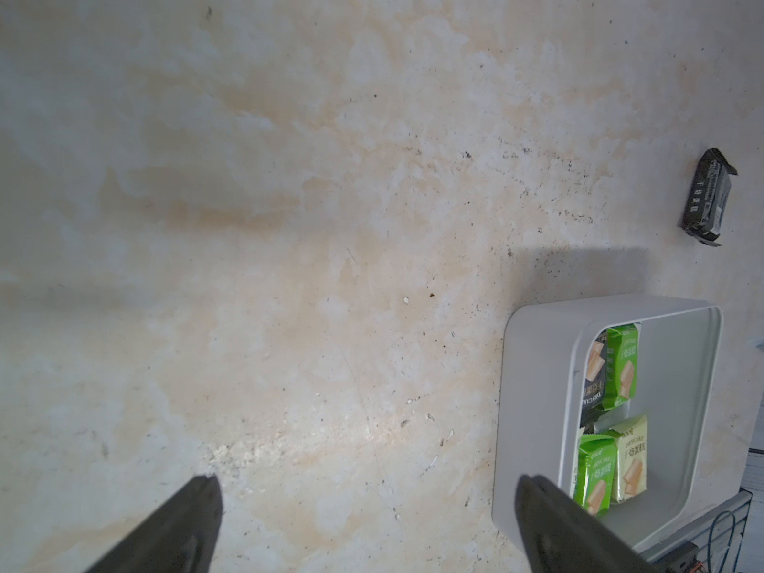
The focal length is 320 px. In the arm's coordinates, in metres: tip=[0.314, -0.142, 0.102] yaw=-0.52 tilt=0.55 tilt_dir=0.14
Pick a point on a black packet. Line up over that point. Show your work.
Black packet: at (706, 204)
Spot straight below the gripper: (281, 370)
Offset right in the picture ≈ 0.406 m
Offset up in the picture ≈ 0.099 m
Picture right, in the arm's axes = (cos(yaw), sin(yaw)) = (cos(-0.52), sin(-0.52)) = (0.868, -0.497)
Picture up, in the arm's axes = (-sin(yaw), cos(yaw)) = (0.497, 0.868)
Move = offset right · picture right + offset up · picture up = 0.406 · (0.868, -0.497) + 0.099 · (0.497, 0.868) = (0.402, -0.116) m
New position = tip + move = (0.314, -0.142) + (0.402, -0.116) = (0.716, -0.258) m
Length of the move = √(0.402² + (-0.116)²) = 0.418 m
Lined up before moving (within 0.02 m)? 0.418 ≥ 0.02, so no
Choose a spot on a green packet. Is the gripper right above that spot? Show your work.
Green packet: at (598, 454)
Spot straight below the gripper: (281, 370)
Offset right in the picture ≈ 0.241 m
Offset up in the picture ≈ -0.093 m
Picture right, in the arm's axes = (cos(yaw), sin(yaw)) = (cos(-0.52), sin(-0.52)) = (0.868, -0.497)
Picture up, in the arm's axes = (-sin(yaw), cos(yaw)) = (0.497, 0.868)
Move = offset right · picture right + offset up · picture up = 0.241 · (0.868, -0.497) + (-0.093) · (0.497, 0.868) = (0.163, -0.201) m
New position = tip + move = (0.314, -0.142) + (0.163, -0.201) = (0.477, -0.343) m
Length of the move = √(0.163² + (-0.201)²) = 0.259 m
Lined up (within 0.02 m)? 0.259 ≥ 0.02, so no
